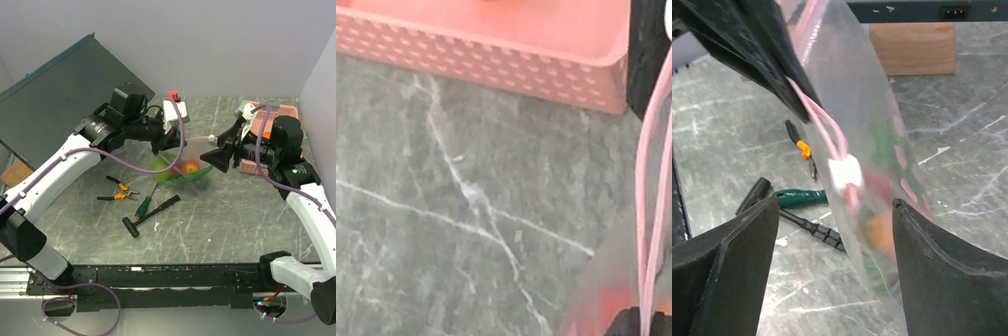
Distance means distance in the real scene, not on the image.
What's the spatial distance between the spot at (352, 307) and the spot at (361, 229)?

2.4 inches.

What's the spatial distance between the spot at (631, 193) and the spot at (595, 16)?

6.3 inches.

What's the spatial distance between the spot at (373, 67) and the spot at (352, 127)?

2.2 inches.

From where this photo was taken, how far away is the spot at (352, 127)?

23.2 inches.

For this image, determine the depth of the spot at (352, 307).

20.4 inches.

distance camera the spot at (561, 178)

20.1 inches.

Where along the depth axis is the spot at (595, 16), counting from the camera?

22.1 inches.

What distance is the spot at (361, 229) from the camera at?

21.5 inches.

